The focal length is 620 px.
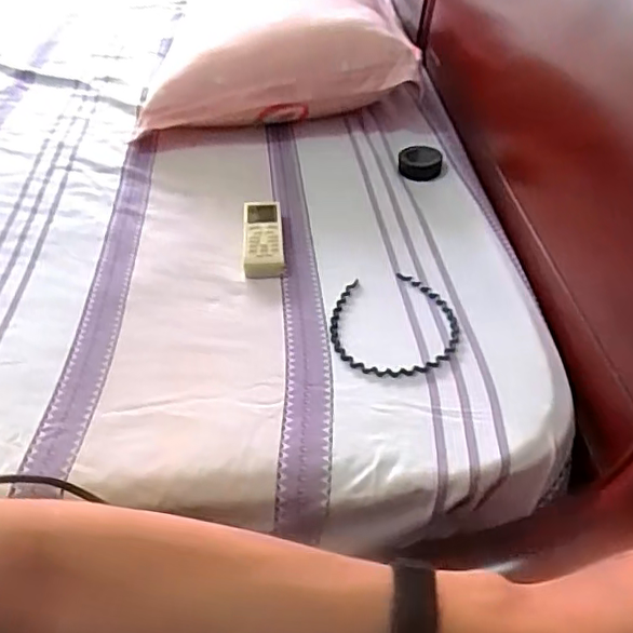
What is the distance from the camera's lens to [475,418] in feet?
1.677

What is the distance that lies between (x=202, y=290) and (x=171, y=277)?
0.042 meters

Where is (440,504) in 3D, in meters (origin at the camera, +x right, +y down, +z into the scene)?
(0.095, 0.145, 0.478)

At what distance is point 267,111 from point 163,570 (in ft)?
2.441

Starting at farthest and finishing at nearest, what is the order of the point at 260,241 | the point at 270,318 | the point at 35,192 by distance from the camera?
the point at 35,192
the point at 260,241
the point at 270,318

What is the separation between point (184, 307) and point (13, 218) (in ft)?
0.984

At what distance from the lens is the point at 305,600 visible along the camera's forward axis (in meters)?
0.302

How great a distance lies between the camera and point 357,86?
0.936 m

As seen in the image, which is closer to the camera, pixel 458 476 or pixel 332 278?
pixel 458 476

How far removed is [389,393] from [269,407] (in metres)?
0.104

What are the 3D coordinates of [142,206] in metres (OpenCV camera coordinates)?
(-0.221, -0.139, 0.788)

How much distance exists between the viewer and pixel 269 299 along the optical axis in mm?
643

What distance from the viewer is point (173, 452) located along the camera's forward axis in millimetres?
487

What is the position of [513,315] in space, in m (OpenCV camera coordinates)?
(0.270, -0.001, 0.851)

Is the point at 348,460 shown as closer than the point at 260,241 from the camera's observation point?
Yes

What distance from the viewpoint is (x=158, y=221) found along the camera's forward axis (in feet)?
2.554

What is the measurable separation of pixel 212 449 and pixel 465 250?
501 millimetres

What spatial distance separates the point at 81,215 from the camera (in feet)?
2.556

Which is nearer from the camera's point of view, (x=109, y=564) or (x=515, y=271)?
(x=109, y=564)

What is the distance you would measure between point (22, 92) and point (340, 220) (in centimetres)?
60.1

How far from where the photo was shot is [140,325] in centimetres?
62.0

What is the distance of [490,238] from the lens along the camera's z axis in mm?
819

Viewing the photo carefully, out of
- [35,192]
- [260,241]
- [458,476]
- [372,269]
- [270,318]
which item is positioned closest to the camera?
[458,476]
